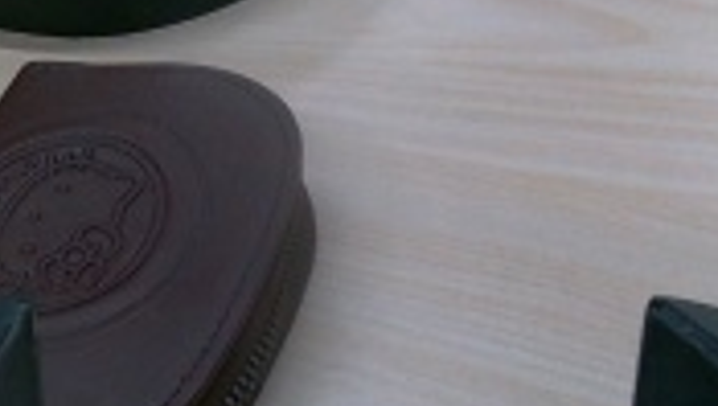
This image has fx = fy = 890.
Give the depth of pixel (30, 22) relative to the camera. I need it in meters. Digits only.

0.269

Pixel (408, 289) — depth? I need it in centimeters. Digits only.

19.0

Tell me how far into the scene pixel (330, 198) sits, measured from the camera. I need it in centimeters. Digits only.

21.0

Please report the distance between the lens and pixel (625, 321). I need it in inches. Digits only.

7.0

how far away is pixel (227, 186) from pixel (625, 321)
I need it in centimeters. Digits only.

8.2

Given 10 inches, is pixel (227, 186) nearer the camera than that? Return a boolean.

True

